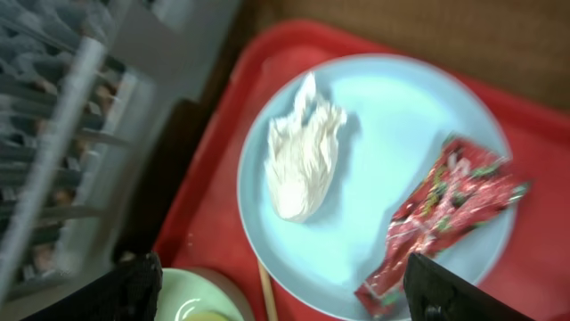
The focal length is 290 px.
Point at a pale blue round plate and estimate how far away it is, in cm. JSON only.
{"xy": [408, 103], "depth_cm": 20.9}
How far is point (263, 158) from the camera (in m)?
0.228
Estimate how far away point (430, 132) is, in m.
0.208
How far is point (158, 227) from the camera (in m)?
0.242
